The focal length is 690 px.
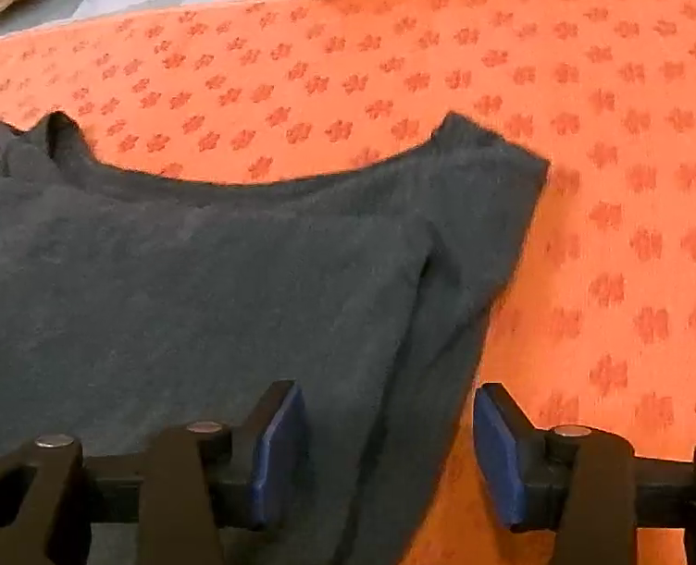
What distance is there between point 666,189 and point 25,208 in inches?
9.87

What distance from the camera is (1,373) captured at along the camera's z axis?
21.4 cm

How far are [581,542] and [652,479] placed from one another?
0.027 m

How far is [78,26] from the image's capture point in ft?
1.332

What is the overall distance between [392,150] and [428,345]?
0.320 ft

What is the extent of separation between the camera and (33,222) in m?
0.253

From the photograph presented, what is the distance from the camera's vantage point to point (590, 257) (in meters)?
0.216

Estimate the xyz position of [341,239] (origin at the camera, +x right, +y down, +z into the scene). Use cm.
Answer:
(-0.2, -1.3, 21.1)

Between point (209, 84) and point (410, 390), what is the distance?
0.672 feet

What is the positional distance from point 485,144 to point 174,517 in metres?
0.192

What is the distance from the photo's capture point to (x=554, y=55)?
0.272 m

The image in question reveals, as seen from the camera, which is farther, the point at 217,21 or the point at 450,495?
the point at 217,21

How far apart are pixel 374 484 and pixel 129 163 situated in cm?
20.0

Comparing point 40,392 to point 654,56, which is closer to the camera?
point 40,392

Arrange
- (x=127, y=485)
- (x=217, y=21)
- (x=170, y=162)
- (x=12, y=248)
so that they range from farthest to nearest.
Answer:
(x=217, y=21), (x=170, y=162), (x=12, y=248), (x=127, y=485)

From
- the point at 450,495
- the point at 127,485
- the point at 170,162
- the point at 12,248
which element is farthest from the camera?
the point at 170,162

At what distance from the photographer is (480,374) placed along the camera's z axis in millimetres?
206

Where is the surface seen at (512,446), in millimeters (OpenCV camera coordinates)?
(24, 25, 99)

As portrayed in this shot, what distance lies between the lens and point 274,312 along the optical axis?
8.01 inches

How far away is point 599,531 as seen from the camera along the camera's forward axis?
0.224 feet

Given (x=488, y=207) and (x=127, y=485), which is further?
(x=488, y=207)

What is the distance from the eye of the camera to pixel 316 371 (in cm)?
18.7

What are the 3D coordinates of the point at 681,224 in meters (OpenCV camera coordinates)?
(0.112, -0.019, 0.212)
